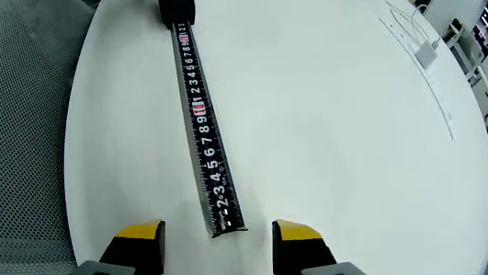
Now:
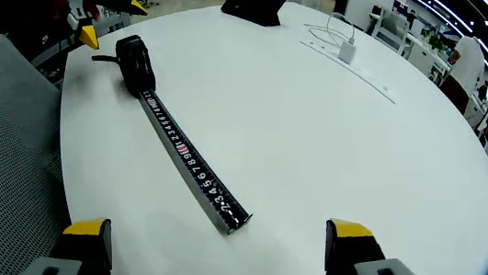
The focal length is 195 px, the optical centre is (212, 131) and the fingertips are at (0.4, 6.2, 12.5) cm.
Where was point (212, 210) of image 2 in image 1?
[206, 201]
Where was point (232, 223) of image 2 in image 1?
[221, 229]
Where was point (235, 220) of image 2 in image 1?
[227, 223]
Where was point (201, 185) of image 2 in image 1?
[204, 165]
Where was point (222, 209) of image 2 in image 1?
[218, 204]
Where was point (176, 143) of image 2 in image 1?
[194, 99]
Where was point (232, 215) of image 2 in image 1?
[225, 217]
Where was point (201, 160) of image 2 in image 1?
[216, 131]
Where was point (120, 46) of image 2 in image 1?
out of view
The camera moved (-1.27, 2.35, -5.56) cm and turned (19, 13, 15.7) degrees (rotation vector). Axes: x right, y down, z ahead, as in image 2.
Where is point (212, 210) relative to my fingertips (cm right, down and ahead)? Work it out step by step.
In image 1: (206, 201)
Lens distortion: small
Corrected for the turn = (206, 201) rotated by (-19, -13, -15.7) degrees = (189, 295)
Parallax in y = 295 − 210 = 85 px
Pixels from centre = 295 − 131 = 164 px
Depth = (focal length × move down − pixels from centre × move ahead) / parallax = (195 × 2.35 − 164 × (-5.56)) / 85 = (458.25 − (-911.84)) / 85 = 1370.09 / 85 = 16.1 cm
Right of the camera ≈ 0.0 cm
Down from the camera ≈ 6.9 cm
From the fingertips = (right, down, depth) − fingertips = (0.0, 6.9, 16.1) − (0.4, 6.2, 12.5) = (-0.4, 0.7, 3.6) cm
Between the fingers? no
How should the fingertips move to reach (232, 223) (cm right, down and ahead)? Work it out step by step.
In image 1: (221, 229)
Lens distortion: small
Corrected for the turn = (221, 229) rotated by (-19, -13, -15.7) degrees = (217, 328)
Parallax in y = 328 − 223 = 105 px
Pixels from centre = 328 − 131 = 197 px
Depth = (focal length × move down − pixels from centre × move ahead) / parallax = (195 × 2.35 − 197 × (-5.56)) / 105 = (458.25 − (-1095.32)) / 105 = 1553.57 / 105 = 14.8 cm
Right of the camera ≈ 1.7 cm
Down from the camera ≈ 7.6 cm
From the fingertips = (right, down, depth) − fingertips = (1.7, 7.6, 14.8) − (0.4, 6.2, 12.5) = (1.3, 1.4, 2.3) cm
Between the fingers? no
